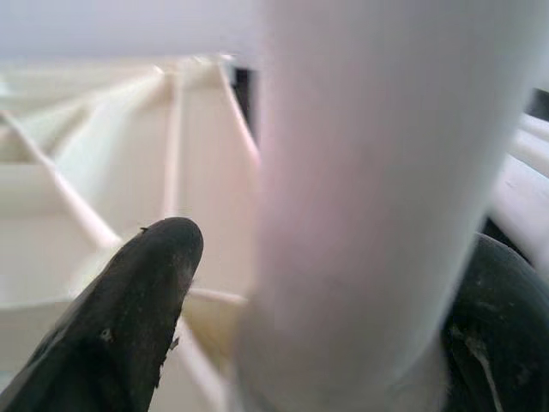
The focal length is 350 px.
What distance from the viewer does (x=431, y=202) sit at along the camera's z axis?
0.063 metres

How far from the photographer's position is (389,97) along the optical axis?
68 mm

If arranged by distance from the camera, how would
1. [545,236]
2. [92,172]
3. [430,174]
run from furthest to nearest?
[92,172] → [545,236] → [430,174]

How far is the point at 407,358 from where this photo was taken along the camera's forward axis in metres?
0.064

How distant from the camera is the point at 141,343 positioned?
0.205ft

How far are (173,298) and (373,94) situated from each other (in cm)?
6.0

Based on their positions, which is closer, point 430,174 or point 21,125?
point 430,174

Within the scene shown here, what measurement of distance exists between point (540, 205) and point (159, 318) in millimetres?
152

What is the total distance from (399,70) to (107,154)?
20.3 centimetres

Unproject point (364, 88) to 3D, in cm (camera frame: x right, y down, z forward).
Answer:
(1.9, -2.4, 7.4)

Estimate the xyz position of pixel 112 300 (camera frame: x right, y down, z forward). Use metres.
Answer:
(-0.028, 0.017, 0.061)

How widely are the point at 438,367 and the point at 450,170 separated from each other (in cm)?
3.8

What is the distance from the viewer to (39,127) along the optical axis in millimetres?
254

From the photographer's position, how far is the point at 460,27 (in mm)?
66

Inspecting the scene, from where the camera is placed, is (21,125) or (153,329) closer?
(153,329)

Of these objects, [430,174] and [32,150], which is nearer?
[430,174]

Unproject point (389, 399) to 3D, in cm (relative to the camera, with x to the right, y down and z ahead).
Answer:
(2.1, 3.6, 6.3)

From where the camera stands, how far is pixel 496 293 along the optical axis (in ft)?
0.203

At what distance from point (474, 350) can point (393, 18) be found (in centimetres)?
6.5

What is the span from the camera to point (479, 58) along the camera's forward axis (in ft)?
0.221

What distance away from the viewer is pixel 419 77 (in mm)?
66

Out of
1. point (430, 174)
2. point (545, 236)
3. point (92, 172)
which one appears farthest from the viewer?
point (92, 172)

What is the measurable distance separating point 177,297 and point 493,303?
0.203 feet
